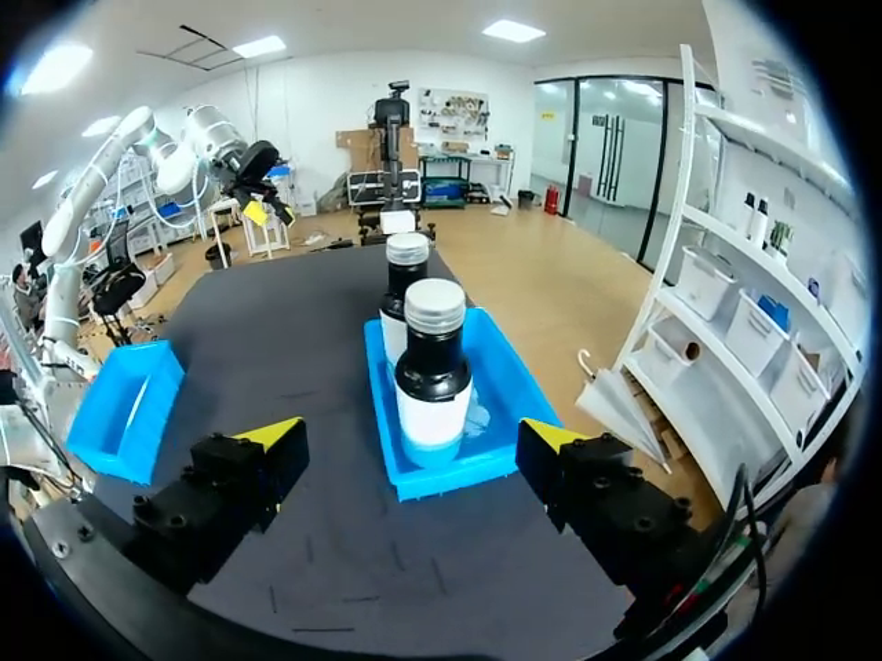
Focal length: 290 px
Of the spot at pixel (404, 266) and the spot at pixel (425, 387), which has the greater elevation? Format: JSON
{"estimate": "spot at pixel (404, 266)"}
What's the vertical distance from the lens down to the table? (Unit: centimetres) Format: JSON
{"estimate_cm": 29.9}
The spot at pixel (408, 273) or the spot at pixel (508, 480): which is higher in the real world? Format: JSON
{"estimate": "spot at pixel (408, 273)"}
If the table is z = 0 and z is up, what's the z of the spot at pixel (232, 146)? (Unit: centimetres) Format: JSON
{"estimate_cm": 33.0}
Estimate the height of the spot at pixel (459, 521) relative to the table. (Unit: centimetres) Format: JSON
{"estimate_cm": 0.0}
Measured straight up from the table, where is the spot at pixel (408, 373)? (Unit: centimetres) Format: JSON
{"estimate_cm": 13.6}
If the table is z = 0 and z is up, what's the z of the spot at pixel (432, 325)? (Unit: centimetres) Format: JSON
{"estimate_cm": 18.5}
